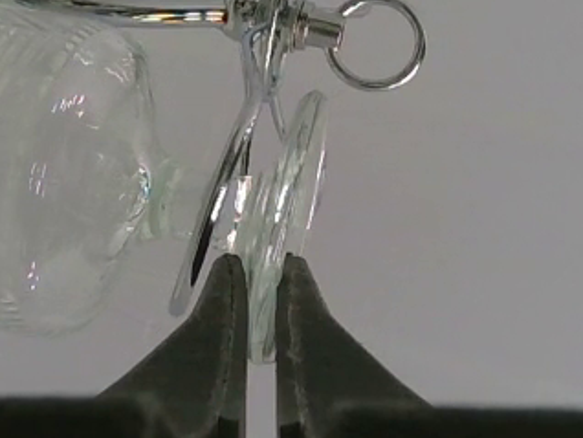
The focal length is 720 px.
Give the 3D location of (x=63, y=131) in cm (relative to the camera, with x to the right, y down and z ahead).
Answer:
(-4.5, -1.7, 13.8)

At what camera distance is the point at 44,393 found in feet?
1.666

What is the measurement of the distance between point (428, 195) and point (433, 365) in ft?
0.413

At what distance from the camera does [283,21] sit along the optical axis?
0.233m

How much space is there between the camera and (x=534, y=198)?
549 millimetres

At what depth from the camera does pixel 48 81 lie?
138 millimetres

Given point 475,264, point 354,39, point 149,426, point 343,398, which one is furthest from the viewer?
point 354,39

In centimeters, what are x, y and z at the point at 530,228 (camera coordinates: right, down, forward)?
(17.8, 0.6, 54.2)

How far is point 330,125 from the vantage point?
56.6cm

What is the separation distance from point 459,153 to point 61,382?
13.37 inches

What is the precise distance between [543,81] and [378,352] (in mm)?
255

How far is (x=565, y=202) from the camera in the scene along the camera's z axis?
54.8 centimetres

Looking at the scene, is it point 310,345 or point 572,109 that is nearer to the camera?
point 310,345

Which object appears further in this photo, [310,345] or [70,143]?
[70,143]

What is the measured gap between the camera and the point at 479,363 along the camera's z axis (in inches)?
20.29

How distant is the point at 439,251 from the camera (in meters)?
0.538

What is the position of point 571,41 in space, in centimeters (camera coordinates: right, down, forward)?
(22.8, -14.6, 58.6)

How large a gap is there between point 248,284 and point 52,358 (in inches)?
17.04

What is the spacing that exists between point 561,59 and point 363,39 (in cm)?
16.1

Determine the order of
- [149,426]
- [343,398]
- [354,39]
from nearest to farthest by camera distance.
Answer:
[149,426] → [343,398] → [354,39]

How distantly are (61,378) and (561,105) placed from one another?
43.1 cm

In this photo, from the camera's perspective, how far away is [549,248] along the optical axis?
0.538 meters
